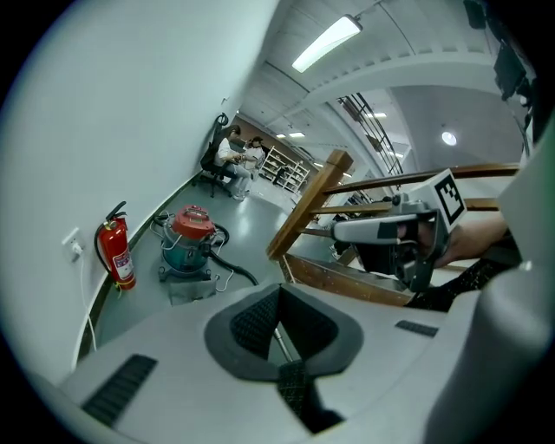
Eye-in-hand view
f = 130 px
Now find how far the surface at (166, 306) is from the surface at (373, 120). I need it in meters. Number only.
5.28
Please report the distance between the lens and the surface at (283, 170). I need it in meters. Number only.
4.97
Depth of the surface at (301, 179) from the viewer in meters? Number only.
5.21
Does the surface at (166, 306) lie farther from the camera than the surface at (373, 120)?
no
